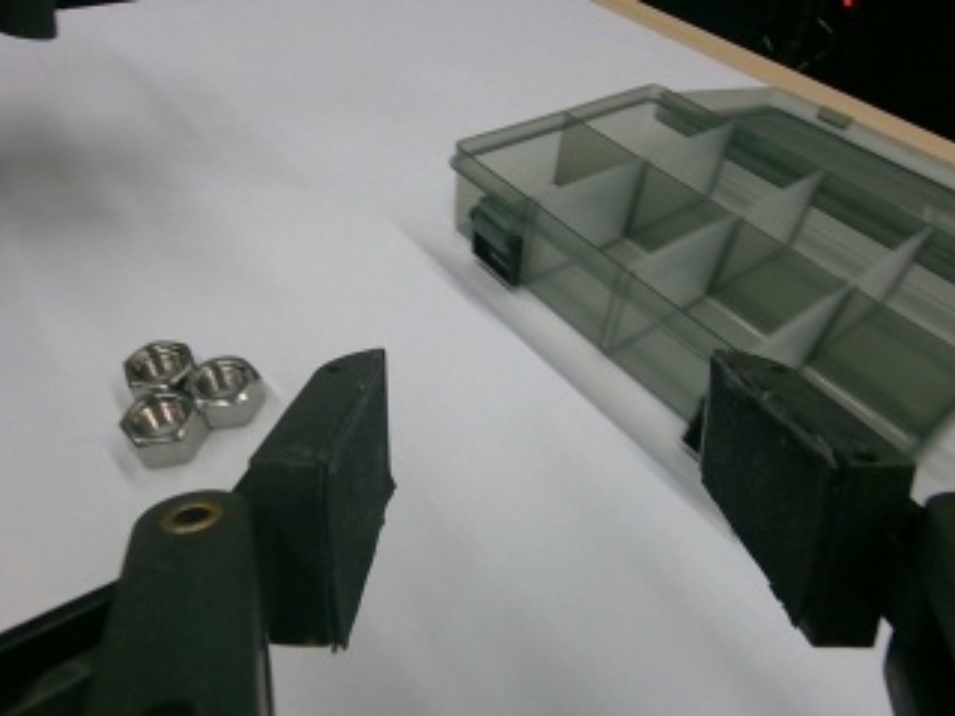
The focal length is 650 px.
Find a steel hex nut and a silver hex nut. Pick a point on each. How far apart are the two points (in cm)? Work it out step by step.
Steel hex nut: pixel (159, 365), depth ≈ 20.9 cm
Silver hex nut: pixel (165, 425), depth ≈ 19.5 cm
Difference in the image plane ≈ 2.0 cm
Depth difference = 20.9 - 19.5 = 1.4 cm
Straight-line distance = √(difference in the image plane² + depth difference²) = √(2.0² + 1.4²) = 2.4 cm
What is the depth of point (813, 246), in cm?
30.3
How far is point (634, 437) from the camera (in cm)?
22.2
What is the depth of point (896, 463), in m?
0.068
